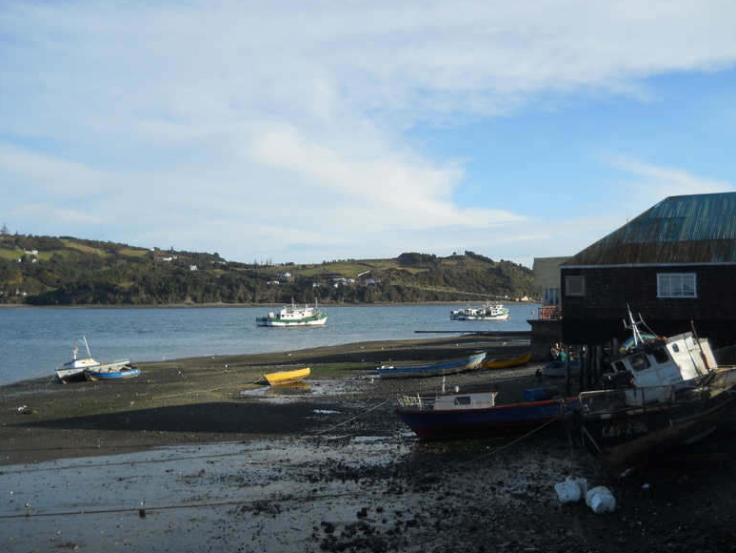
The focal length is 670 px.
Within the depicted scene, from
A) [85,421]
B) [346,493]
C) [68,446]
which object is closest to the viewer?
[346,493]

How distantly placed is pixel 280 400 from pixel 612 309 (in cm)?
1703

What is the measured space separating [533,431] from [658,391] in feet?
13.8

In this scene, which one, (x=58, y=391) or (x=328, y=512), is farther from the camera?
(x=58, y=391)

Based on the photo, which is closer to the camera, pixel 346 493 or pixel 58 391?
pixel 346 493

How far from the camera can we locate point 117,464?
2216cm

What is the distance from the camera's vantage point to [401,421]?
27.9 metres

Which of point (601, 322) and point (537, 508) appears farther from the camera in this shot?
point (601, 322)

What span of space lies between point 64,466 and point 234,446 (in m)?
5.64

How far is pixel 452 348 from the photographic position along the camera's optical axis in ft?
220

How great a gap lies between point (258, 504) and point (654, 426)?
1109 centimetres

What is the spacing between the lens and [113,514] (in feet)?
56.2

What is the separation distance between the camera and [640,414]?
19158 millimetres

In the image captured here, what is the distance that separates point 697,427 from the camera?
62.8ft

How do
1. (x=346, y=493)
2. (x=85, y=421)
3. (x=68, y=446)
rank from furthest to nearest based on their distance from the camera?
(x=85, y=421), (x=68, y=446), (x=346, y=493)

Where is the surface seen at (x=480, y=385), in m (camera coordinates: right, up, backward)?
(6.05, -5.87, -36.35)

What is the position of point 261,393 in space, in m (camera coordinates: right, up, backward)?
(-6.07, -6.64, -38.42)

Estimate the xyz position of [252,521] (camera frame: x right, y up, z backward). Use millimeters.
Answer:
(-2764, -5859, -16206)

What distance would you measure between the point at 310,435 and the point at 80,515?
10342 mm

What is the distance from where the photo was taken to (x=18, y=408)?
115ft

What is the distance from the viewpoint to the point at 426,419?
23.9 meters

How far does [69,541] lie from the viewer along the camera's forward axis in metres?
15.4

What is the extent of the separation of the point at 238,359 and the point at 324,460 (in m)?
42.2
